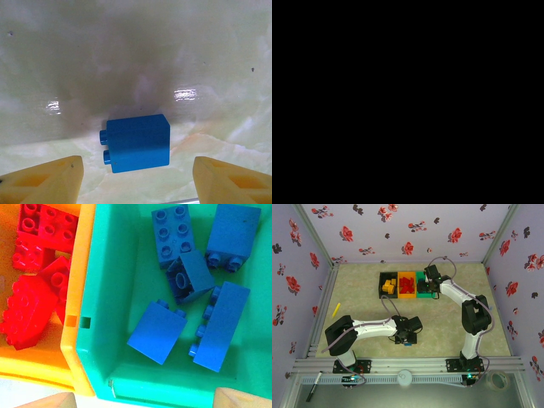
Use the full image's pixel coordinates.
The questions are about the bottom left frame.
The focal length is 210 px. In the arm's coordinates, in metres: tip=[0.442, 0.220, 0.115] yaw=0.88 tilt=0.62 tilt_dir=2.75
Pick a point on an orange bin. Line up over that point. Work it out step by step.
Orange bin: at (76, 333)
Where the gripper would land: (160, 381)
Gap right in the image ≈ -0.044 m
Gap up in the image ≈ 0.033 m
Image right, in the arm's axes = (cos(yaw), sin(yaw)) = (cos(0.88), sin(0.88)) = (0.637, 0.771)
Image up, in the arm's axes = (-sin(yaw), cos(yaw)) = (-0.771, 0.637)
Move = gap right × image right + gap up × image up = -0.044 × (0.637, 0.771) + 0.033 × (-0.771, 0.637) = (-0.053, -0.013) m
Goal = tip + move = (0.442, 0.220) + (-0.053, -0.013) = (0.389, 0.207) m
Length of the move = √((-0.053)² + (-0.013)²) = 0.055 m
Lined up before moving (within 0.02 m)? 0.055 ≥ 0.02, so no
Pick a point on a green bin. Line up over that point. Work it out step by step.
Green bin: at (117, 257)
Where the gripper would land: (160, 381)
Gap right in the image ≈ -0.024 m
Gap up in the image ≈ 0.086 m
Image right, in the arm's axes = (cos(yaw), sin(yaw)) = (cos(0.88), sin(0.88)) = (0.637, 0.771)
Image up, in the arm's axes = (-sin(yaw), cos(yaw)) = (-0.771, 0.637)
Move = gap right × image right + gap up × image up = -0.024 × (0.637, 0.771) + 0.086 × (-0.771, 0.637) = (-0.082, 0.036) m
Goal = tip + move = (0.442, 0.220) + (-0.082, 0.036) = (0.360, 0.256) m
Length of the move = √((-0.082)² + 0.036²) = 0.090 m
Lined up before moving (within 0.02 m)? 0.090 ≥ 0.02, so no
